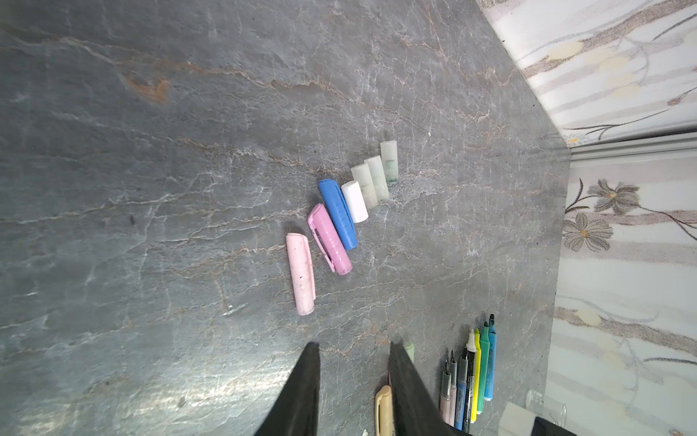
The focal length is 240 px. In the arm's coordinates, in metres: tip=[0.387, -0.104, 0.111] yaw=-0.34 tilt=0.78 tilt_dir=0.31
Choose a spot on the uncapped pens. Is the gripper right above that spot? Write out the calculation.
Uncapped pens: pixel (470, 377)
Where the gripper would land: (265, 289)
Gap right in the picture ≈ 0.272 m
Gap up in the picture ≈ -0.163 m
Picture right, in the arm's axes = (cos(yaw), sin(yaw)) = (cos(-0.34), sin(-0.34)) = (0.943, -0.333)
Picture up, in the arm's axes = (-sin(yaw), cos(yaw)) = (0.333, 0.943)
Move = gap right × picture right + gap up × picture up = 0.272 × (0.943, -0.333) + (-0.163) × (0.333, 0.943) = (0.202, -0.244) m
Target = tip + move = (0.387, -0.104) + (0.202, -0.244) = (0.589, -0.348) m
Length of the move = √(0.202² + (-0.244)²) = 0.317 m
Lined up (within 0.02 m)? 0.317 ≥ 0.02, so no
